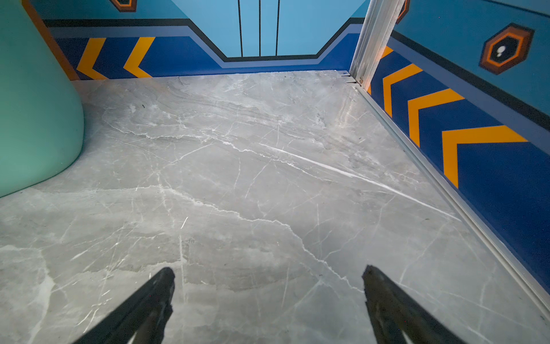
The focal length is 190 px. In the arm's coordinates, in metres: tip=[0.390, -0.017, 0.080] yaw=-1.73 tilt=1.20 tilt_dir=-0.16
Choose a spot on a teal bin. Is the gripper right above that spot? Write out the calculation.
Teal bin: at (41, 109)
Going straight down, the gripper lands at: (264, 304)
Gap right in the picture ≈ -0.220 m
Gap up in the picture ≈ 0.139 m
Picture right, in the arm's axes = (cos(yaw), sin(yaw)) = (cos(-1.73), sin(-1.73)) = (-0.159, -0.987)
Picture up, in the arm's axes = (-sin(yaw), cos(yaw)) = (0.987, -0.159)
Move = gap right × picture right + gap up × picture up = -0.220 × (-0.159, -0.987) + 0.139 × (0.987, -0.159) = (0.172, 0.195) m
Target = tip + move = (0.390, -0.017) + (0.172, 0.195) = (0.562, 0.178) m
Length of the move = √(0.172² + 0.195²) = 0.260 m
Lined up (within 0.02 m)? 0.260 ≥ 0.02, so no
